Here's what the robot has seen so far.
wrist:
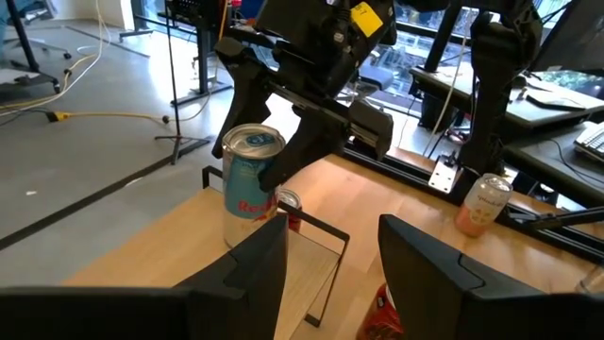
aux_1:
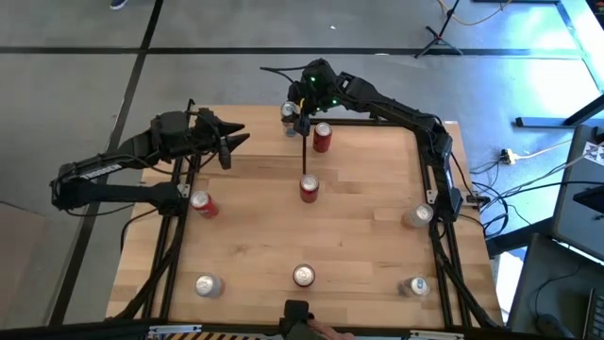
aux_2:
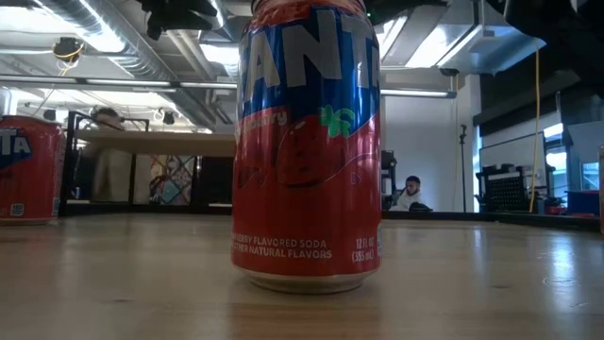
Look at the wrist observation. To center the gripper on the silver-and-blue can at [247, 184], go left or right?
Left.
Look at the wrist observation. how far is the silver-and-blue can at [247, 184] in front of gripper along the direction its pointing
14.1 centimetres.
